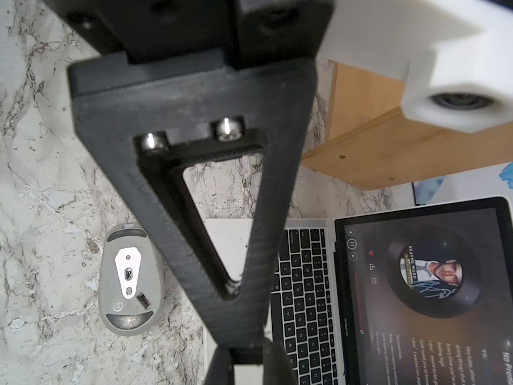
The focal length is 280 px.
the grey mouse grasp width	63 millimetres
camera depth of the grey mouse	287 millimetres
